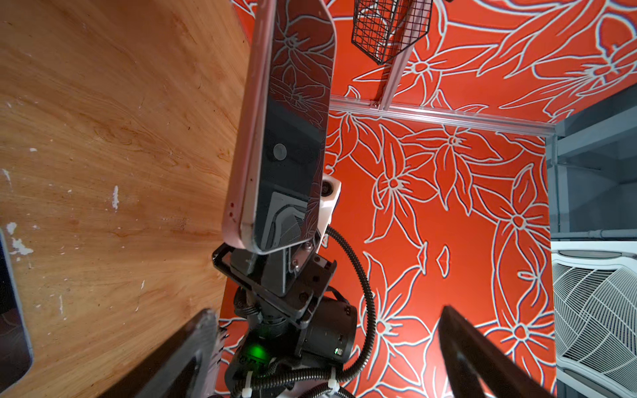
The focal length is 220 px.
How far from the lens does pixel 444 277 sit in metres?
0.668

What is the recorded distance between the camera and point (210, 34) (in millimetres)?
418

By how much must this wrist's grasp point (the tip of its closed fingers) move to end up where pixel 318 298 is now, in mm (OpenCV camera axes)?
(-3, 33, 92)

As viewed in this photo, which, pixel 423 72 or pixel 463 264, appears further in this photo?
pixel 463 264

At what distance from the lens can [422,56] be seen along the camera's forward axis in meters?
0.556

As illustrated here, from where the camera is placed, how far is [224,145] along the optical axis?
518mm

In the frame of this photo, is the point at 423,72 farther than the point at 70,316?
Yes

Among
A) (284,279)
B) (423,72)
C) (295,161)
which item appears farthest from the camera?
(423,72)

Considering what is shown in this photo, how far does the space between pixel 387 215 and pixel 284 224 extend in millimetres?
628

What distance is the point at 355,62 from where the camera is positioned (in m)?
0.615

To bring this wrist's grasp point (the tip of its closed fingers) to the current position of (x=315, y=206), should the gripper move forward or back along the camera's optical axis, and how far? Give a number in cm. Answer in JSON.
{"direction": "forward", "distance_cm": 6.0}

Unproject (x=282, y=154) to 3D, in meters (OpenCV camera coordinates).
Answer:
(-0.022, -0.019, 0.122)

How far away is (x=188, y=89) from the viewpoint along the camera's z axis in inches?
15.06

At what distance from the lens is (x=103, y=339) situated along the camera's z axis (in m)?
0.293

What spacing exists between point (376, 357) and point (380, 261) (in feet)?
2.156

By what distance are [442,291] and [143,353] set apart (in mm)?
709

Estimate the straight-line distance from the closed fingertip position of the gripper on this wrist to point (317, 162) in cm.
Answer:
9.0

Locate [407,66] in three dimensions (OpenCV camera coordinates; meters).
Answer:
(0.222, -0.310, 0.594)

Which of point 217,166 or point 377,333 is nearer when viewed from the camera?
point 217,166

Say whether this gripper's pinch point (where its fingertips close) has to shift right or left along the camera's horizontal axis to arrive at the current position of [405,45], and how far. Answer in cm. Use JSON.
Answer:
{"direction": "right", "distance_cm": 18.5}

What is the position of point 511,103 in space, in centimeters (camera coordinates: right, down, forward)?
(55.8, -24.3, 66.4)

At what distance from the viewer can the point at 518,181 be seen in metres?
0.713

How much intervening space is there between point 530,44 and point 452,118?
27.7 centimetres

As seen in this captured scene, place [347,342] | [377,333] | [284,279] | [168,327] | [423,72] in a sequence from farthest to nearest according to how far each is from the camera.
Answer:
[377,333] > [423,72] > [168,327] > [347,342] > [284,279]

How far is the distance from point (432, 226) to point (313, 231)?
0.647 meters

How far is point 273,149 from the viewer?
4.52 inches

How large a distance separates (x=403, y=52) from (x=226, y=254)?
1.813ft
